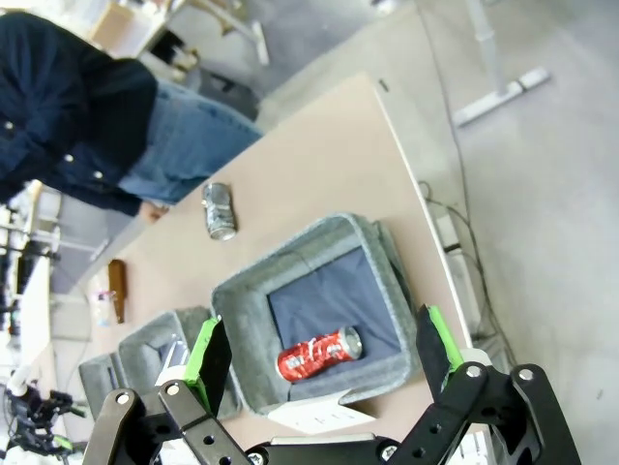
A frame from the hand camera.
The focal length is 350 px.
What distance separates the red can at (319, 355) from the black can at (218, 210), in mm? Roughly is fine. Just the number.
337
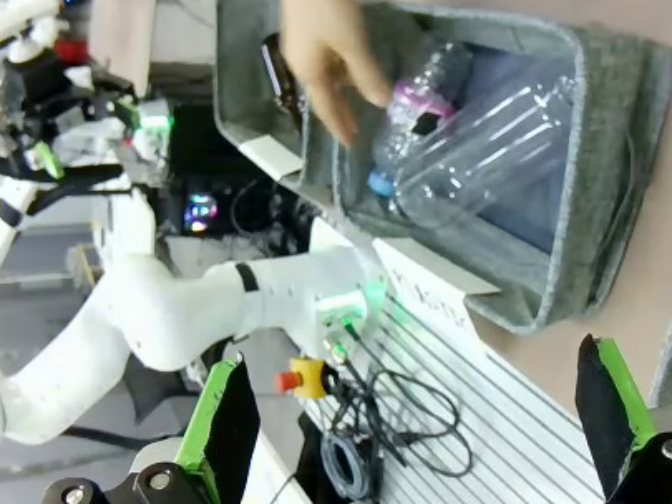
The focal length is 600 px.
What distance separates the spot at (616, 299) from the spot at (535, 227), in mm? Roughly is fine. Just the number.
92
